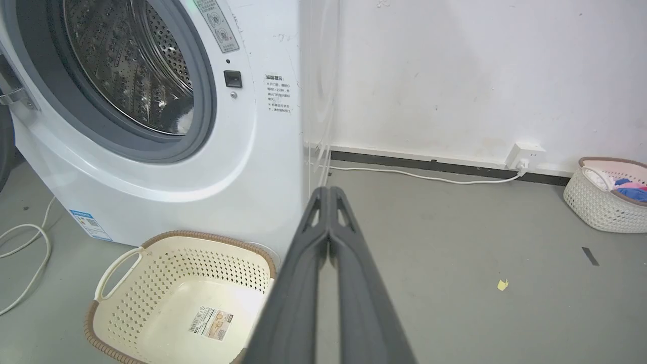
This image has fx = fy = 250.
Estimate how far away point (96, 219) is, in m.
0.587
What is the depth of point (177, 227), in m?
0.543
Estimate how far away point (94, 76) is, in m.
0.475
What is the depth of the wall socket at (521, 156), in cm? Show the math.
Physical size ≈ 11.7 cm
Edge pixels: (509, 154), (543, 160)
Size in pixels = √((543 - 509)² + (160 - 154)²) = 35 px
Distance from the camera = focal length × physical size / size in pixels = 250 × 11.7 / 35 = 83.6 cm
